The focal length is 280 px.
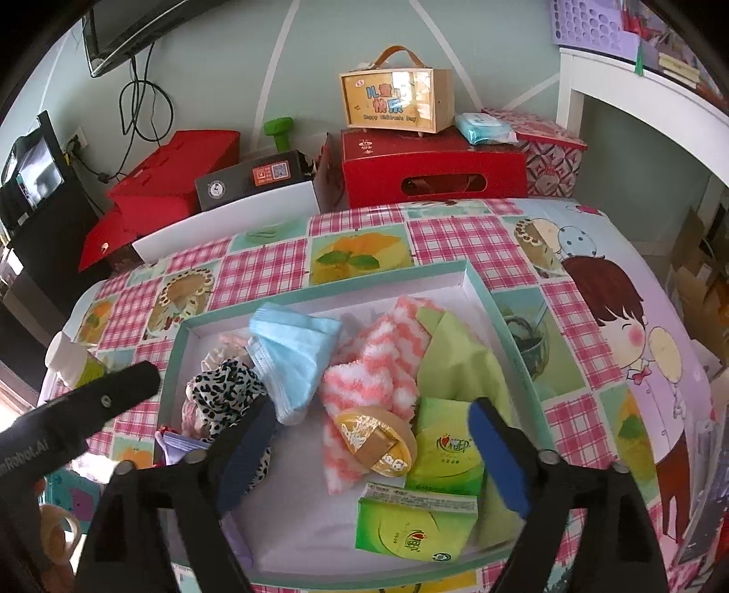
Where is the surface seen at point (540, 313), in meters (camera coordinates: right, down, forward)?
(0.163, -0.008, 0.232)

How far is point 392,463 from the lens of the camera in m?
0.143

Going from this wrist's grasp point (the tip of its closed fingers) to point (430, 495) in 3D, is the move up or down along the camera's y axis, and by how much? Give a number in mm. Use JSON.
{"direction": "down", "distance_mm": 57}

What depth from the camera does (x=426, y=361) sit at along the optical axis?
0.599 ft

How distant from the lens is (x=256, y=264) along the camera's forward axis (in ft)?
1.061

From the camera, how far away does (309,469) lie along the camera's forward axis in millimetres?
177

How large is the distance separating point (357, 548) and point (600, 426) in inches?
7.95

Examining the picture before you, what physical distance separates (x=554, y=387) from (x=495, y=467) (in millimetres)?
157

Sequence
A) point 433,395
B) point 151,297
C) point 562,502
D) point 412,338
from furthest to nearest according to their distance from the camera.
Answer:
point 151,297, point 412,338, point 433,395, point 562,502

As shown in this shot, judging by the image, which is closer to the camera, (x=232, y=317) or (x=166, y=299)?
(x=232, y=317)

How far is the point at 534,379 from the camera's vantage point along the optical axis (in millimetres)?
197

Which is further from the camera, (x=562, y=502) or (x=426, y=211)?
(x=426, y=211)

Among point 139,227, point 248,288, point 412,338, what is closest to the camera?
point 412,338

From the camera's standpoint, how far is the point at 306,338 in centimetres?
17.7

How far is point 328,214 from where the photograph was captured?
0.367 m

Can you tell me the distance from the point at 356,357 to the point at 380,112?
0.506 metres

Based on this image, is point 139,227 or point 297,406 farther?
point 139,227

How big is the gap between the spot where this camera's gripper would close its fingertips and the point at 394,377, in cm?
3.6

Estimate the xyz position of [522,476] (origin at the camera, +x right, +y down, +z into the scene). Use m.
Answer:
(0.042, 0.042, 0.060)

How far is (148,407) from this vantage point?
8.75 inches

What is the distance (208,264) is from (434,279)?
0.302 metres

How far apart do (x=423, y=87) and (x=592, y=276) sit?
1.317ft

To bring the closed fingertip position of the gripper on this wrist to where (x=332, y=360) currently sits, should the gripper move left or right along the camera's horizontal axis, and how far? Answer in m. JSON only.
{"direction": "left", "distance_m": 0.024}

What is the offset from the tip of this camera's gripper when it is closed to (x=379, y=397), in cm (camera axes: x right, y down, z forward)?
(0.5, 0.6, 2.6)

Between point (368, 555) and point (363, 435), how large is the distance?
8.9 centimetres

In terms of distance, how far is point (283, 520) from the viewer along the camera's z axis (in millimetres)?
154

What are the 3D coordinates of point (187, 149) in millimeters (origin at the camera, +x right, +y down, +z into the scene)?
(-401, -379, 435)
